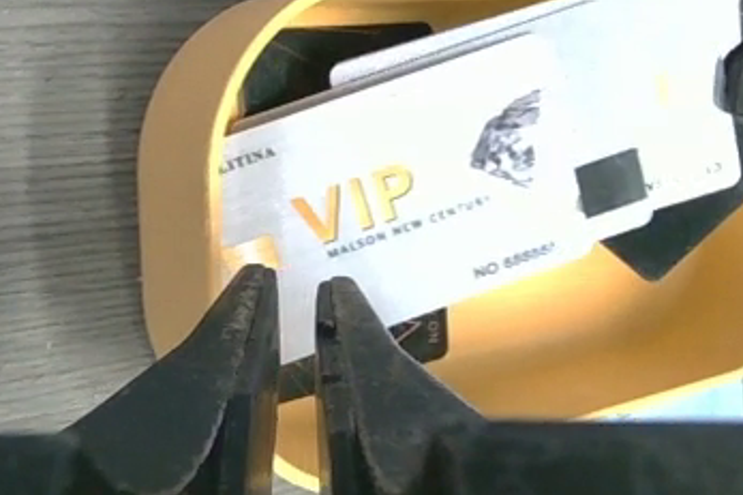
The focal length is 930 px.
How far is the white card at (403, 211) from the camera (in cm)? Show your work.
Real size ≈ 5.2 cm
Opposite edges: (365, 89), (433, 307)
Size in pixels = sqrt((433 - 365)^2 + (307 - 89)^2) = 228 px
Depth = focal length * real size / size in pixels = 930 * 5.2 / 228 = 21.2 cm
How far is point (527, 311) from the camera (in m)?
0.26
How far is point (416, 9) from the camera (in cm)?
21.5
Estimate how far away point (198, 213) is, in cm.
16.6
